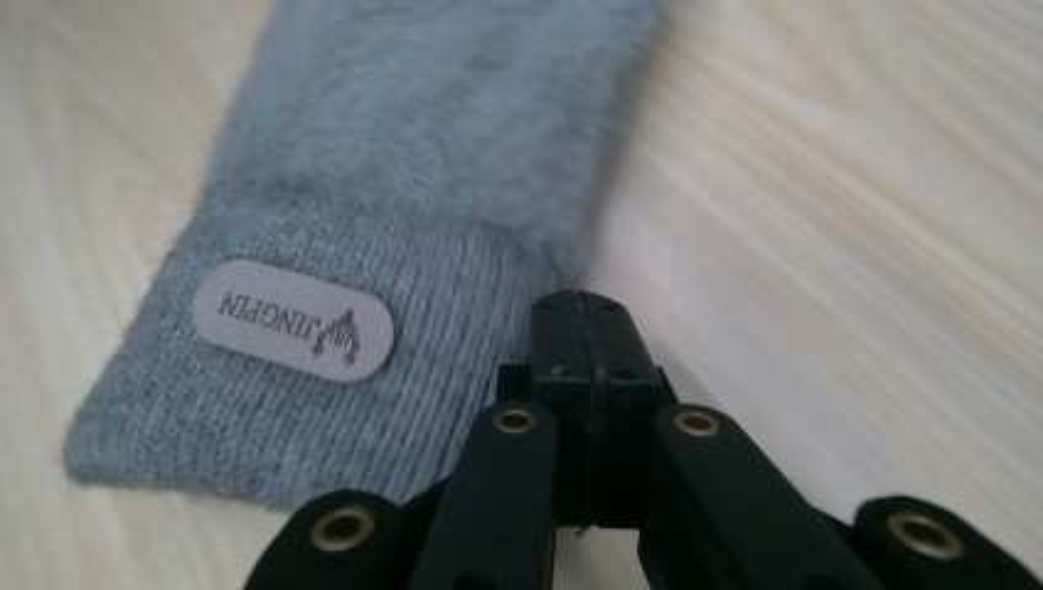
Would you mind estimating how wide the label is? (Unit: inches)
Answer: 0.7 in
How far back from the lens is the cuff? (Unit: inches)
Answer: 3.7 in
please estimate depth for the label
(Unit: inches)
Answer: 3.9 in
